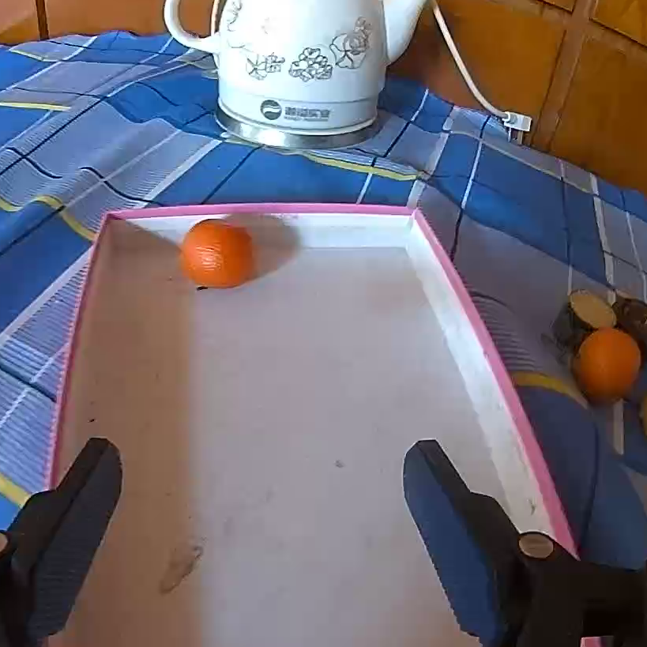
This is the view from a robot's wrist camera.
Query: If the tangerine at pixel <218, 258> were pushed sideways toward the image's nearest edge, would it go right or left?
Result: left
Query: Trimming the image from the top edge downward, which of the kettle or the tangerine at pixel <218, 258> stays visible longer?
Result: the tangerine
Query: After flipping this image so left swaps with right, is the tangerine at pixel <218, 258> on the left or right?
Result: right
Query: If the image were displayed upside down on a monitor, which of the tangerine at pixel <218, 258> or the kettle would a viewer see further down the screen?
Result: the kettle
